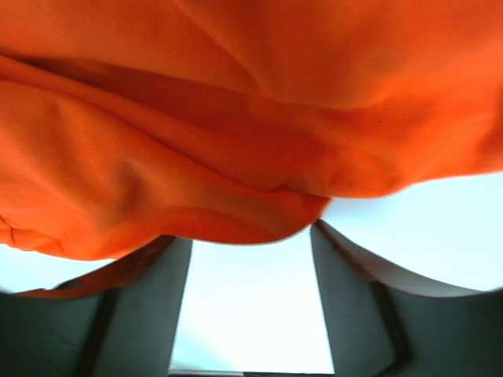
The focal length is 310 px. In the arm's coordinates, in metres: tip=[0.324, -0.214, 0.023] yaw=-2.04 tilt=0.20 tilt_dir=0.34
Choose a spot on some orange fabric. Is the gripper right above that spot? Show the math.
Orange fabric: at (214, 121)
Where the gripper would land: (249, 217)
Offset right in the picture ≈ -0.011 m
Offset up in the picture ≈ 0.057 m
Picture right, in the arm's axes = (cos(yaw), sin(yaw)) = (cos(-2.04), sin(-2.04)) = (-0.452, -0.892)
Picture up, in the arm's axes = (-sin(yaw), cos(yaw)) = (0.892, -0.452)
Move = offset right × picture right + offset up × picture up = -0.011 × (-0.452, -0.892) + 0.057 × (0.892, -0.452) = (0.056, -0.016) m
New position = tip + move = (0.324, -0.214) + (0.056, -0.016) = (0.380, -0.230) m
Distance to move = √(0.056² + (-0.016)²) = 0.058 m
Lined up (within 0.02 m)? 0.058 ≥ 0.02, so no
